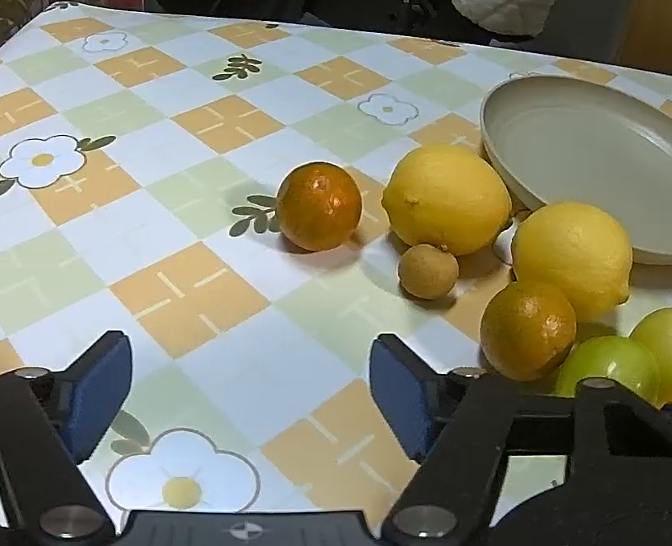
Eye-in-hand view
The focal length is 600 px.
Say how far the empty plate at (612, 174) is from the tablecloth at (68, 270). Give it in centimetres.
35.0 centimetres
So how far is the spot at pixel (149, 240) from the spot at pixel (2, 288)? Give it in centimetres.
8.0 centimetres
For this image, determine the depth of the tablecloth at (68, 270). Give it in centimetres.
27.8 centimetres
